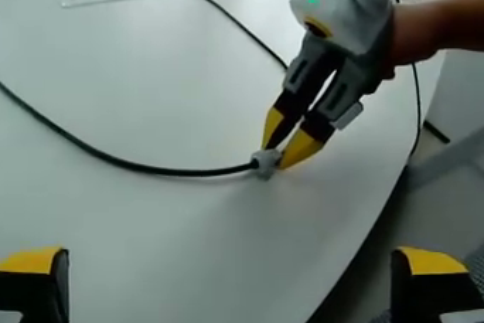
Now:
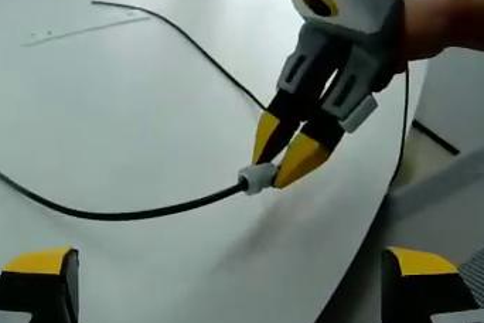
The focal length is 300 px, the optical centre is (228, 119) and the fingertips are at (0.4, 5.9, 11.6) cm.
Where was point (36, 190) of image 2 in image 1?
[75, 134]
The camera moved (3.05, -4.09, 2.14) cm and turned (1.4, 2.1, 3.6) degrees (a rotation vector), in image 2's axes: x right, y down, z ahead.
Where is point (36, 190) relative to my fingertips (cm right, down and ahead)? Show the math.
Same point in image 1: (75, 134)
Lens distortion: too large to triangulate
Depth ≈ 24.3 cm
Right of the camera ≈ -18.8 cm
Down from the camera ≈ 6.9 cm
From the fingertips = (right, down, depth) - fingertips = (-18.8, 6.9, 24.3) - (0.4, 5.9, 11.6) = (-19.2, 1.0, 12.7) cm
Between the fingers? no
